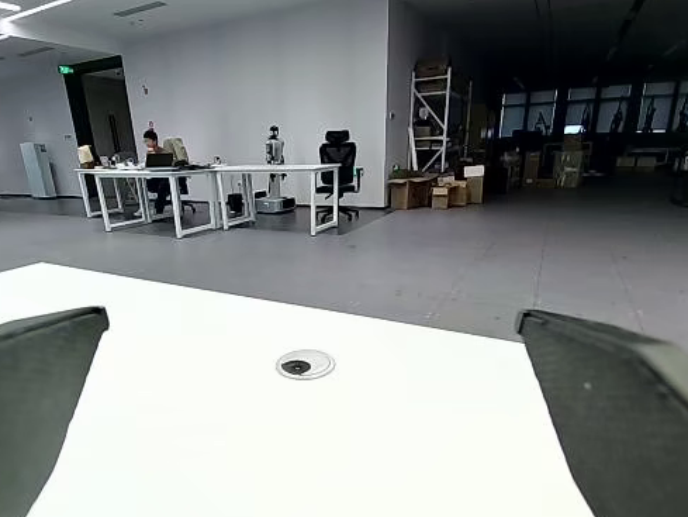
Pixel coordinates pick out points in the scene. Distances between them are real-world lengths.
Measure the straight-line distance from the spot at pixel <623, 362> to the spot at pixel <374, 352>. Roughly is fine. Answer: 38 cm
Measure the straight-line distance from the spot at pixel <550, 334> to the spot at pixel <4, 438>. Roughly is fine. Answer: 10 cm
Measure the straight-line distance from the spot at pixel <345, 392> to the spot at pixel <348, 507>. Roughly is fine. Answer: 13 cm
